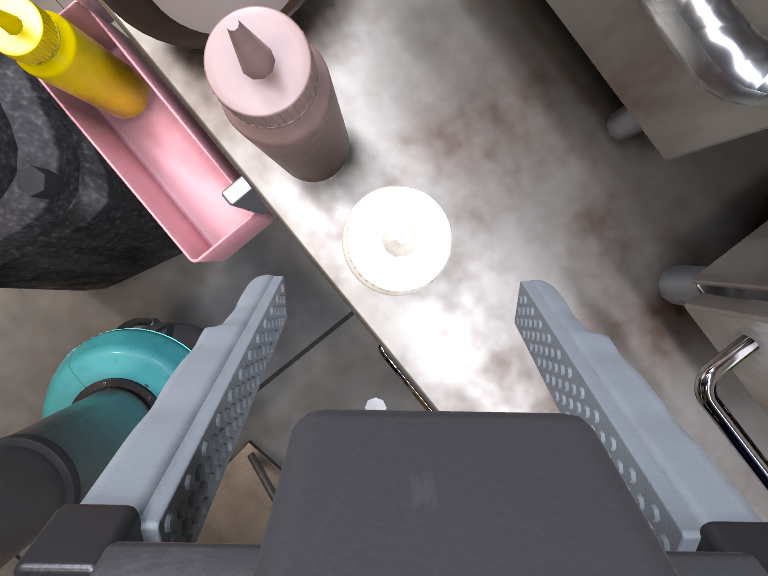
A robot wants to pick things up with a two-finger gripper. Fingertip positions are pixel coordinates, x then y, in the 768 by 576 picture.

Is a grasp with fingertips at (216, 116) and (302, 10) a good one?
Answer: Yes

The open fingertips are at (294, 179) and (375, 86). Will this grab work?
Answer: No

